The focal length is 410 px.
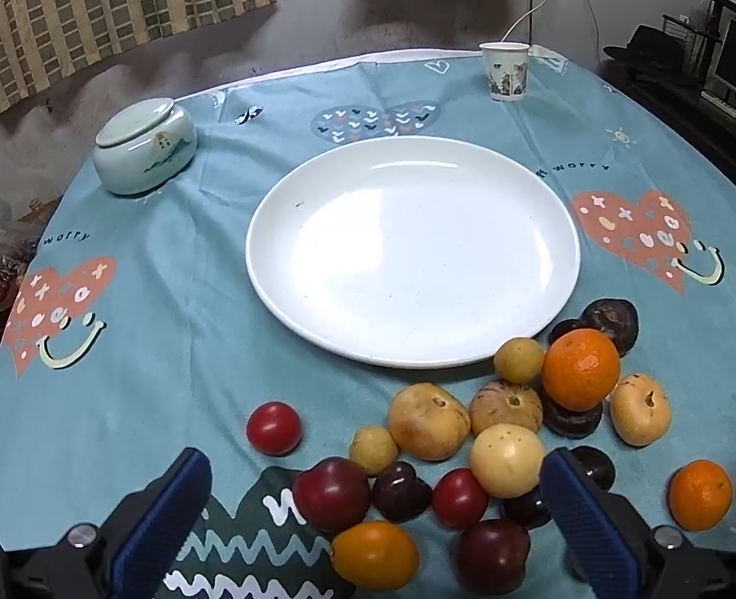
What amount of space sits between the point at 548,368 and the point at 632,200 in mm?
278

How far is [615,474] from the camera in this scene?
18.3 cm

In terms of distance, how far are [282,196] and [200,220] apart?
9.1 centimetres

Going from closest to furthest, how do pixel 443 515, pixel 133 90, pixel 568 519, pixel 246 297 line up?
1. pixel 568 519
2. pixel 443 515
3. pixel 246 297
4. pixel 133 90

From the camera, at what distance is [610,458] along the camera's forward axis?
20.6 cm

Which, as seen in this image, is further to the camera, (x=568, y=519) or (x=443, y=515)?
(x=443, y=515)

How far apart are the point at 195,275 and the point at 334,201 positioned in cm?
13.9

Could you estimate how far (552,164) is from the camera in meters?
0.407

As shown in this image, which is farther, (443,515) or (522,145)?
(522,145)

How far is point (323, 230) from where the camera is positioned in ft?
1.124

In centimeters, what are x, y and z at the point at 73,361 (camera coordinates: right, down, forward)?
(-24.5, 4.6, 27.4)

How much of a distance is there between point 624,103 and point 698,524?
598mm

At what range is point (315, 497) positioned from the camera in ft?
0.595

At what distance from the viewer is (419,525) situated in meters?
0.194

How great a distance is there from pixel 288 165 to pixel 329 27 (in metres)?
0.816

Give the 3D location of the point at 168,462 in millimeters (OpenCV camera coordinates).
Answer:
(-127, 100, 222)

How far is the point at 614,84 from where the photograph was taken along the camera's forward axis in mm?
1128

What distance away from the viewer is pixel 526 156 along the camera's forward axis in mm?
417

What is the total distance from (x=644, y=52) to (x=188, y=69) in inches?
53.73

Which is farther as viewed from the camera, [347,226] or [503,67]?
[503,67]

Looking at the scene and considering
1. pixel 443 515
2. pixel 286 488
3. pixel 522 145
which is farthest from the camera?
pixel 522 145

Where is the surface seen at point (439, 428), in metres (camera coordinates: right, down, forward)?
(0.036, 0.065, 0.200)

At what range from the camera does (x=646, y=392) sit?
0.204 metres
